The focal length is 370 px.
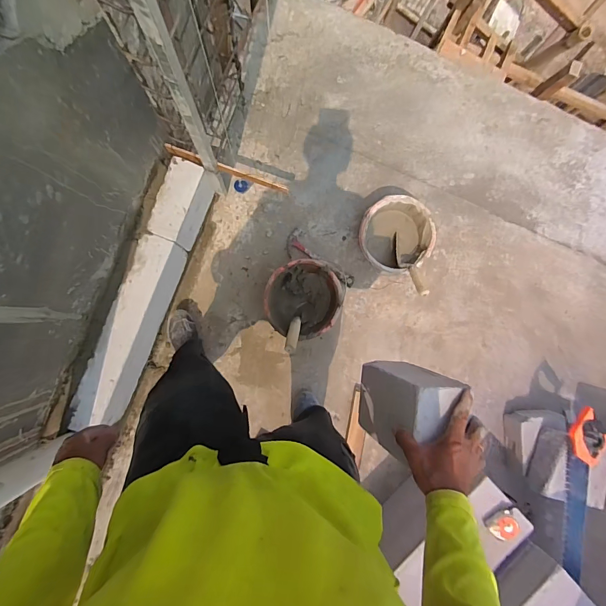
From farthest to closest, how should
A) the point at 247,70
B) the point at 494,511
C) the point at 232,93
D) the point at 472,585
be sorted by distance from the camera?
the point at 247,70 > the point at 232,93 > the point at 494,511 > the point at 472,585

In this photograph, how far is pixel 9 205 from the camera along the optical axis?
63.8 centimetres

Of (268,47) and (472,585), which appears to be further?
(268,47)

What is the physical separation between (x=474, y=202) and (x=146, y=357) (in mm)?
1363

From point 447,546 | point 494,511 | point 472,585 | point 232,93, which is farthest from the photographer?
point 232,93

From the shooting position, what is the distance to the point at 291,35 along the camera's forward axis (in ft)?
4.878

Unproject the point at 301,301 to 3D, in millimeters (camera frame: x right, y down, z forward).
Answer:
(-6, -4, 1323)

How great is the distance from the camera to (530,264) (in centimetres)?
141.9

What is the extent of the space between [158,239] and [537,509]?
1.600 meters

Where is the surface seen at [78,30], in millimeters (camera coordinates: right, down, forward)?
(-387, -470, 638)

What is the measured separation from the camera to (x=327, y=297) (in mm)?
1245

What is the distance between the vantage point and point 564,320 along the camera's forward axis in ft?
4.641

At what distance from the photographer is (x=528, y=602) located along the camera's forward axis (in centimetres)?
93.5

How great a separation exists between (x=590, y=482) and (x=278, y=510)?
1345mm

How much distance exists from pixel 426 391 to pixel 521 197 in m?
1.292

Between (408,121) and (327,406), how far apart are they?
1.128m

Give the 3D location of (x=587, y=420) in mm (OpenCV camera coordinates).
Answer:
(880, 363, 1144)

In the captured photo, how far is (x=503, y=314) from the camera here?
136.8 centimetres

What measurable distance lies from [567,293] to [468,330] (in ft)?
1.377

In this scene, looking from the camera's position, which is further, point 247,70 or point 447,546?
point 247,70

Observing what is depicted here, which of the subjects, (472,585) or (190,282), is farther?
(190,282)

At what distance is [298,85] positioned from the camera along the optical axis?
1452 millimetres

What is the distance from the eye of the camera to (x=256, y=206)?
1.387 meters
